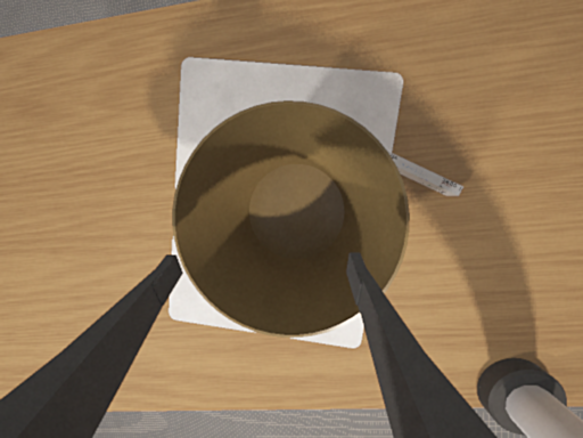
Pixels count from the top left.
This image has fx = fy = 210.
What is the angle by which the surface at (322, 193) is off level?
0 deg.
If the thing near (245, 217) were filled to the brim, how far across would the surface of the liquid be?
16.5 cm.
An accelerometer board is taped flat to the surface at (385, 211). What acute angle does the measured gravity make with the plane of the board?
7 deg.
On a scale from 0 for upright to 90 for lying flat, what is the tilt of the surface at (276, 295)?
9 deg.
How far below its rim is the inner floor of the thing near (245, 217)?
12.5 cm.
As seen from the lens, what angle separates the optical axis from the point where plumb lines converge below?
8 deg.
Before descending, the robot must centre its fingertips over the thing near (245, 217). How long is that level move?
2.1 cm.
